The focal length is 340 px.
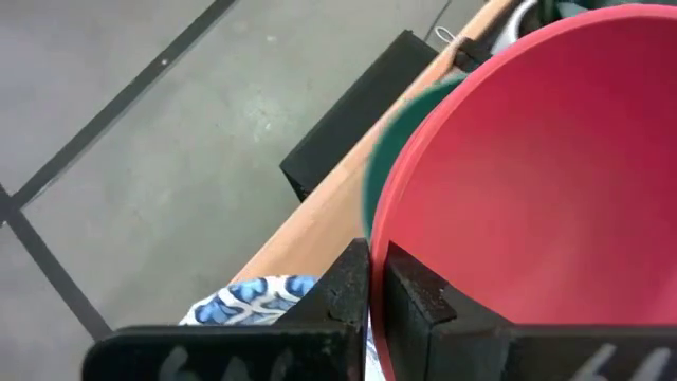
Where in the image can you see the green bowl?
(387, 159)

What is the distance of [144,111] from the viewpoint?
4.612 ft

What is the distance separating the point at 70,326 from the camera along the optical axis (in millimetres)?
1295

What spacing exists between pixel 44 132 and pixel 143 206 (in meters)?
0.58

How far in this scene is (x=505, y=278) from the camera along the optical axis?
0.458 ft

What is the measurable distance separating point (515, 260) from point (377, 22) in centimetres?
142.0

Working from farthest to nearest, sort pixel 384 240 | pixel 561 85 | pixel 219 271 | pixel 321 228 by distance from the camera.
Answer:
pixel 219 271 → pixel 321 228 → pixel 561 85 → pixel 384 240

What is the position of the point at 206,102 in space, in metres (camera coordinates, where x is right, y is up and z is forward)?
(-0.545, 0.372, 1.382)

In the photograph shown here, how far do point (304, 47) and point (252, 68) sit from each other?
0.743ft

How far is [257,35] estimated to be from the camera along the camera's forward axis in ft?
4.61

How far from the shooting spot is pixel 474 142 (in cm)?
11.8

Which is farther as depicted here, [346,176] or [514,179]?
[346,176]

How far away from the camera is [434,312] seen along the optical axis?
62 mm

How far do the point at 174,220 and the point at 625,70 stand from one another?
142.1 centimetres

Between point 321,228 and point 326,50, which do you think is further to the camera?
point 326,50

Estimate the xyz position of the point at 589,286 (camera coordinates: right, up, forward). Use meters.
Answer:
(0.104, -0.039, 0.142)

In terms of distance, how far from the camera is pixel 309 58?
4.484 feet

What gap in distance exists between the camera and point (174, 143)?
1369 mm
